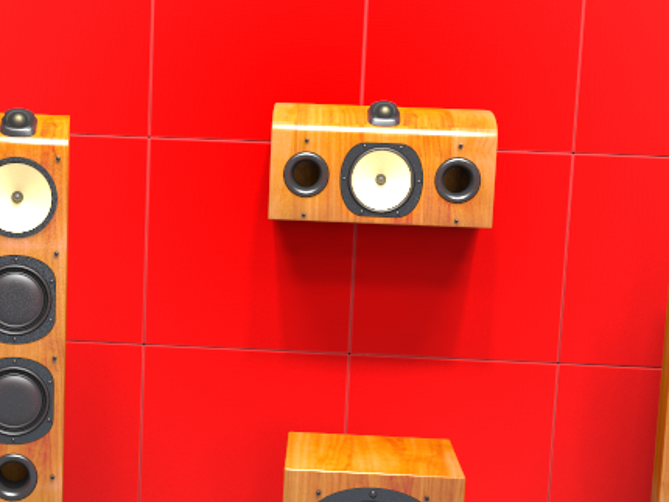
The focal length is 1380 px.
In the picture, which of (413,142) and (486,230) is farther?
(486,230)

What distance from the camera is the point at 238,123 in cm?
328

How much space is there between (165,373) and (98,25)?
0.84 meters

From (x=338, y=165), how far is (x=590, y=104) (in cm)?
64

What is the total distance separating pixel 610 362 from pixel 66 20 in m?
1.53

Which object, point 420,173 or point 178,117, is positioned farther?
point 178,117

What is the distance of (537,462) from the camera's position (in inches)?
132

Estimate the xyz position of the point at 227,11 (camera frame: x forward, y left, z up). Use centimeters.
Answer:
(326, 25, 56)

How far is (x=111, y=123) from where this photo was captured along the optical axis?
328 cm

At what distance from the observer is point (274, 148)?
10.0ft

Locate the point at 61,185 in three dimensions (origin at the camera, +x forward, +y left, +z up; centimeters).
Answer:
(276, 55, 13)

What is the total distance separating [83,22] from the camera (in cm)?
326

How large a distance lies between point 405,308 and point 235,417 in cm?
49

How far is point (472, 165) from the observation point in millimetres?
3058

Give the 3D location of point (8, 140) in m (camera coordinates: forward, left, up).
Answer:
(2.73, 0.65, 0.22)

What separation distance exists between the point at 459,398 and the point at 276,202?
689mm

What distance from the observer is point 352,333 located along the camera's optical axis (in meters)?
3.32

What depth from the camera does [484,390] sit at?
3.34m

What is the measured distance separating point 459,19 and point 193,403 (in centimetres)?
111

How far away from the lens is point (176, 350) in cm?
332

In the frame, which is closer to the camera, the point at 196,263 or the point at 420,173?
the point at 420,173
